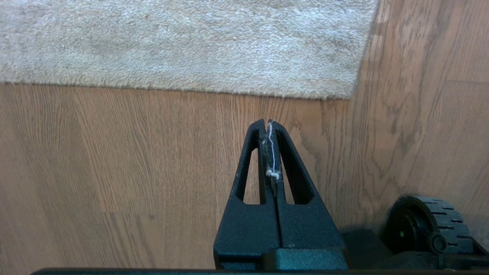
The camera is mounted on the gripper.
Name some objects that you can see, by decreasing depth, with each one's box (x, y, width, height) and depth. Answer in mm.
black wheel: [382, 196, 91, 58], 436 mm
beige rug: [0, 0, 379, 98], 380 mm

